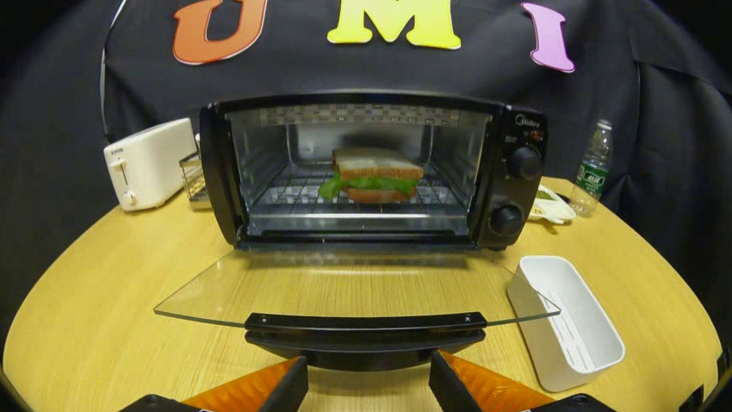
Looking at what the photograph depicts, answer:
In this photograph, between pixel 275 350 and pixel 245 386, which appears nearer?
pixel 245 386

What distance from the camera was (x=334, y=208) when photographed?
1.065ft

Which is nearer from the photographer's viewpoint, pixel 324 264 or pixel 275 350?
pixel 275 350

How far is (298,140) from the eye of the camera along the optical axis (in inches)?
17.44

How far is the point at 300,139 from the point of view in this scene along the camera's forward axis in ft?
1.456

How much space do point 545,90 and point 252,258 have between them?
2.631 feet

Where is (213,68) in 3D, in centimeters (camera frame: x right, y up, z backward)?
(-39.0, 41.9, -54.7)

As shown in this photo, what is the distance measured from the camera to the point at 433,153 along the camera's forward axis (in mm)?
432

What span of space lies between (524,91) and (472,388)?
756mm

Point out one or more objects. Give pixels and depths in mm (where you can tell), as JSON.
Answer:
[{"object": "lowered glass oven door", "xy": [352, 286]}, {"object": "black electric oven", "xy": [374, 171], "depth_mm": 324}, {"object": "round wooden table", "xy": [85, 340]}]

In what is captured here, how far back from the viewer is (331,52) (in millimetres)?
567

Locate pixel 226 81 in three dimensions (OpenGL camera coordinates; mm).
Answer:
(-348, 370, -568)

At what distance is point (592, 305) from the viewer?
0.177 metres

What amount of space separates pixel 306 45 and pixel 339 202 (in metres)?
0.511

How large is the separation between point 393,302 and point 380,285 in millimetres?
27

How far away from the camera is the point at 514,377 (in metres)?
0.153

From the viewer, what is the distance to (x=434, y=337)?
133 mm

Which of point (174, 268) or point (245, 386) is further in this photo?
point (174, 268)
